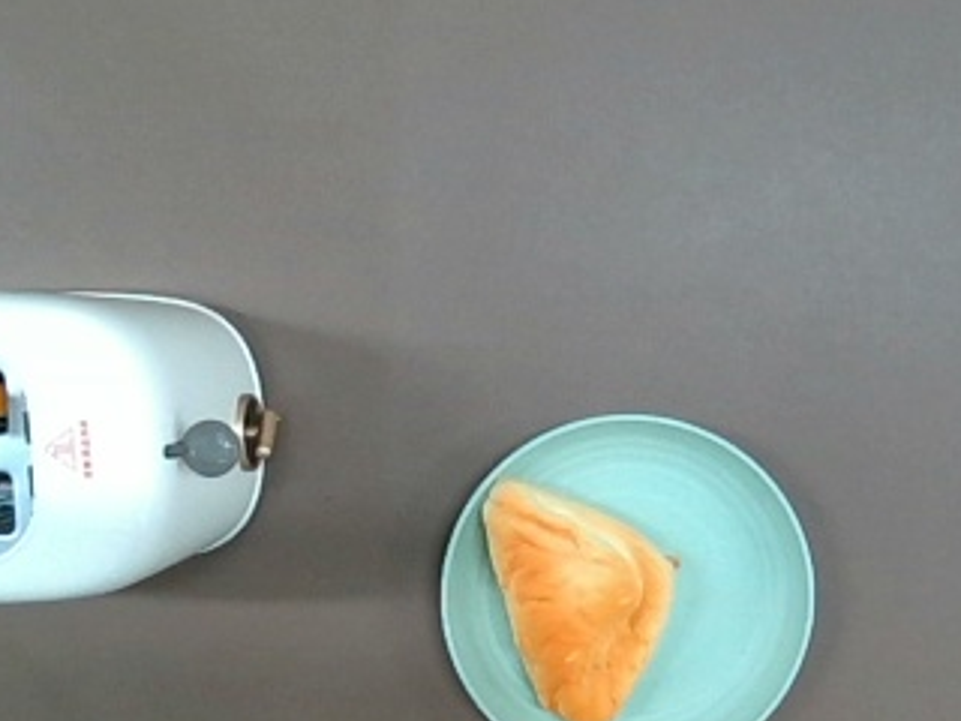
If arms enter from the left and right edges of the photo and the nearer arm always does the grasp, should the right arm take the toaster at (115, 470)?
No
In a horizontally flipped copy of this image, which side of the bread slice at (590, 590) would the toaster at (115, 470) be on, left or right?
Right
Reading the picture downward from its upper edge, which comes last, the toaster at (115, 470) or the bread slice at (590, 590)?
The bread slice
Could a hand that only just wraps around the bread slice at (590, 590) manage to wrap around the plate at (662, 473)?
No
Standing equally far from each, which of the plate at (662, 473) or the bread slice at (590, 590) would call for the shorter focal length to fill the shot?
The plate
